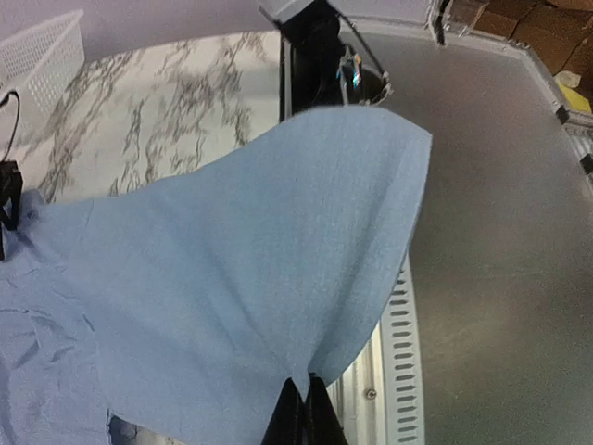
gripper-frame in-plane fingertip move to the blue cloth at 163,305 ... 13.4 centimeters left and 9.3 centimeters down
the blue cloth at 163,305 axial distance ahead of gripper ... 15.5 centimeters
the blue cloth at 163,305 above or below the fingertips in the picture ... above
